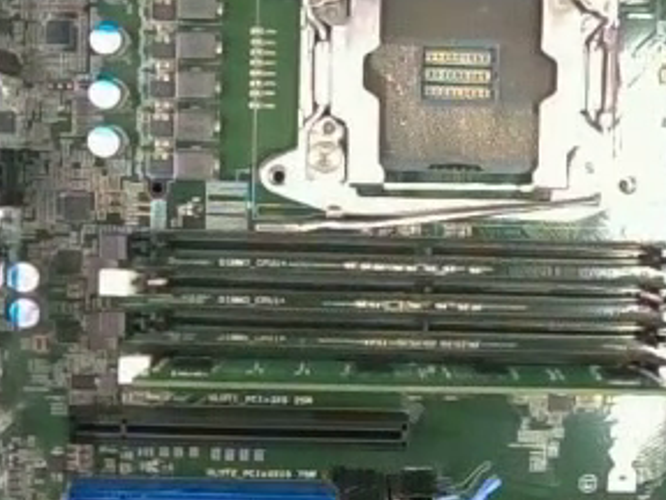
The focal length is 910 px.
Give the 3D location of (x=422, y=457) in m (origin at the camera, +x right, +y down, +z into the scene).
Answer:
(0.025, 0.057, 0.251)

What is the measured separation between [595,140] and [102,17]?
5.30 inches

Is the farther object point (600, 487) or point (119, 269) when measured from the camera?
point (600, 487)

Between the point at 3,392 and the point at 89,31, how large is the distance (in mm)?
100

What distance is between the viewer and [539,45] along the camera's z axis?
0.784 feet

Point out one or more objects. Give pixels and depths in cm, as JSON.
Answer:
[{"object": "ram", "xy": [401, 366], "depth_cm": 24.8}, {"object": "empty CPU socket", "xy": [459, 70], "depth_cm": 24.0}]

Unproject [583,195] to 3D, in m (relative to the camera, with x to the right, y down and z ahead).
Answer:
(0.067, -0.015, 0.243)

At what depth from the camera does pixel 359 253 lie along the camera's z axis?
9.62 inches

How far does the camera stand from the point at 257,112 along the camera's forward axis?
0.243 meters

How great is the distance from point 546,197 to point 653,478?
84 mm

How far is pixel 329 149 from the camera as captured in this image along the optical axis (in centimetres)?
23.8

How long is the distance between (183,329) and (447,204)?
7.8cm

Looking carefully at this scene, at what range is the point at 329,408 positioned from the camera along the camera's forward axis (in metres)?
0.250

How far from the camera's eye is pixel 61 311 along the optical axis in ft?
0.811

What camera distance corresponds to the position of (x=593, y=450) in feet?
0.823

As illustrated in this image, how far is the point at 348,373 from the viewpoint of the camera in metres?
0.248
